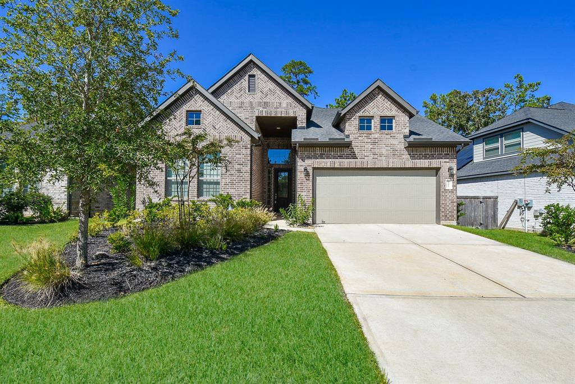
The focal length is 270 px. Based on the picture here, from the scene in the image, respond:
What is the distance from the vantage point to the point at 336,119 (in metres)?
13.8

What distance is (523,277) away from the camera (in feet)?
15.8

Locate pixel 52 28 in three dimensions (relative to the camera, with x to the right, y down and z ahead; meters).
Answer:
(-3.84, -2.68, 4.45)

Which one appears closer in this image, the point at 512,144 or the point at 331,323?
the point at 331,323

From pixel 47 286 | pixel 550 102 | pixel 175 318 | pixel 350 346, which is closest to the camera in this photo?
pixel 350 346

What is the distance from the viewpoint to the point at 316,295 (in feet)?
12.5

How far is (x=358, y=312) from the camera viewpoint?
3.35 m

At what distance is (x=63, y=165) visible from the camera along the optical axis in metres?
4.15

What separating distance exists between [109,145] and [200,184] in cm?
820

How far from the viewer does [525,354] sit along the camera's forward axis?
258 cm

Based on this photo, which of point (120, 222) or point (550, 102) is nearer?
point (120, 222)

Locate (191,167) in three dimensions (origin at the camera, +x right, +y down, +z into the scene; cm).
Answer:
(-245, -62, 696)

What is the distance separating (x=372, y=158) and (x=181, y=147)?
9.24 metres

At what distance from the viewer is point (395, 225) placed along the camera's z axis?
11.6 meters

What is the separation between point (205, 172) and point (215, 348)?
10489 millimetres

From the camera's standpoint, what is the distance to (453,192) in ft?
39.7

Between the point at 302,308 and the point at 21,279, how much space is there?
14.0ft

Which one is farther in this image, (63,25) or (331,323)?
(63,25)

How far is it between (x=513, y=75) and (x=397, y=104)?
93.3 ft

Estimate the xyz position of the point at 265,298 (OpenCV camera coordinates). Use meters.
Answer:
(-0.30, 1.46, 3.73)

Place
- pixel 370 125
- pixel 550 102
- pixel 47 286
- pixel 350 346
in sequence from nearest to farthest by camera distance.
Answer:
pixel 350 346, pixel 47 286, pixel 370 125, pixel 550 102

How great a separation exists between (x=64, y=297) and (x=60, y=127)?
99.9 inches

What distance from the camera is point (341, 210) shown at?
1228 cm
